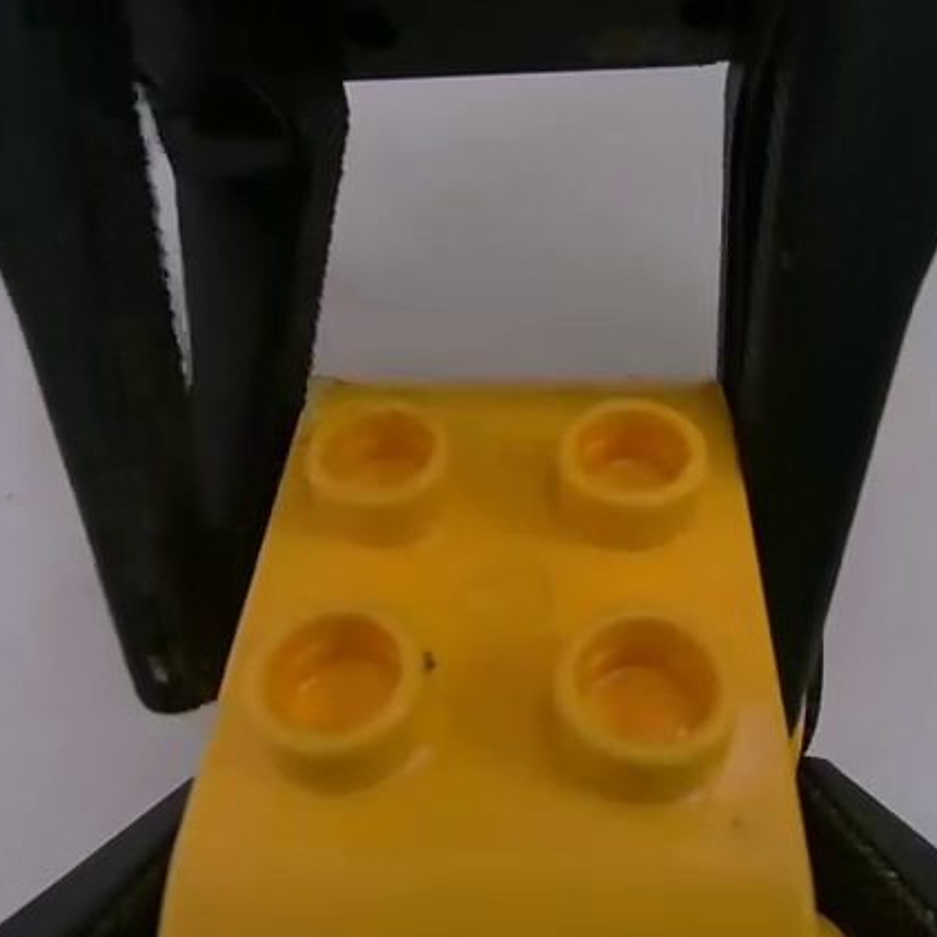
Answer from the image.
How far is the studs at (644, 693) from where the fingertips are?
3.8 centimeters
